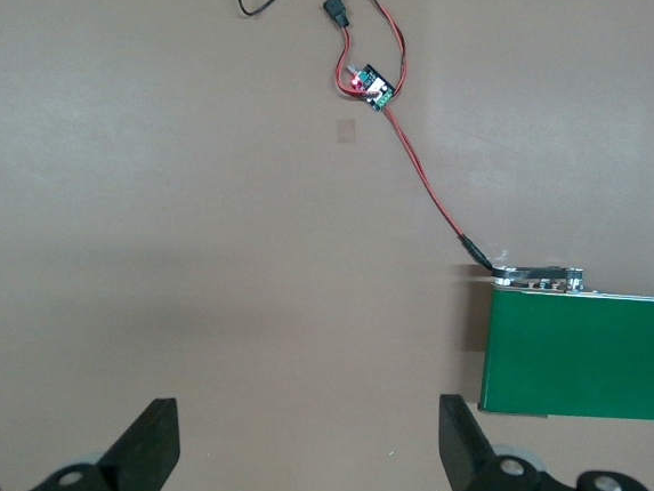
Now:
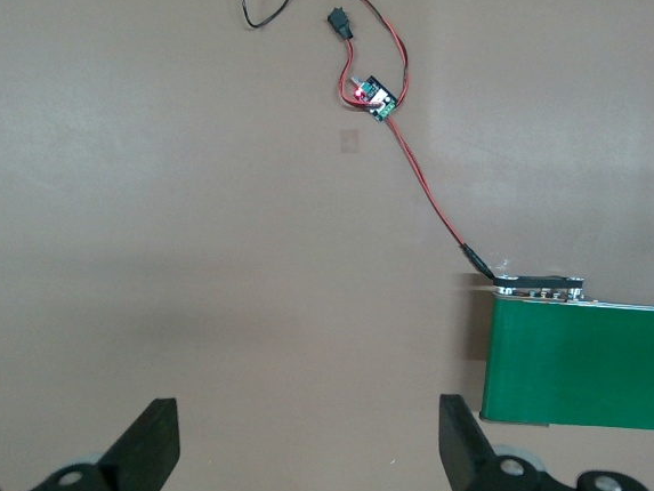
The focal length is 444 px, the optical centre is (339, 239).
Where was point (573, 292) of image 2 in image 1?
[572, 283]
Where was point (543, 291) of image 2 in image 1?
[542, 282]
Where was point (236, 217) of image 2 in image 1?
[232, 209]
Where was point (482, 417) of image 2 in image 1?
[480, 408]
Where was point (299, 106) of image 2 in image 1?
[295, 96]
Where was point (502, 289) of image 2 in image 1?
[501, 280]
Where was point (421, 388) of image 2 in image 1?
[420, 380]
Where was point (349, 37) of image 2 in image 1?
[346, 24]
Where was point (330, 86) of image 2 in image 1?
[326, 75]
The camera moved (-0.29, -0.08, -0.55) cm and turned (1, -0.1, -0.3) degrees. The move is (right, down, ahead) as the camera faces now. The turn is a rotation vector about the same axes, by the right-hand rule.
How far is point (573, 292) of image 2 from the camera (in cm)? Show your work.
In image 1: (572, 283)
Lens distortion: small
With the camera's turn undone = (572, 283) rotated by (-1, 0.1, 0.3) degrees = (573, 292)
Disparity in x = 573 - 573 = 0 px, too small to triangulate
Estimated depth: about 54.8 cm
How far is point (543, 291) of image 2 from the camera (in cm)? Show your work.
In image 1: (542, 282)
Lens distortion: small
With the camera's turn undone = (542, 282) rotated by (-1, 0.1, 0.3) degrees = (543, 291)
Disparity in x = 543 - 543 = 0 px, too small to triangulate
Estimated depth: about 53.4 cm
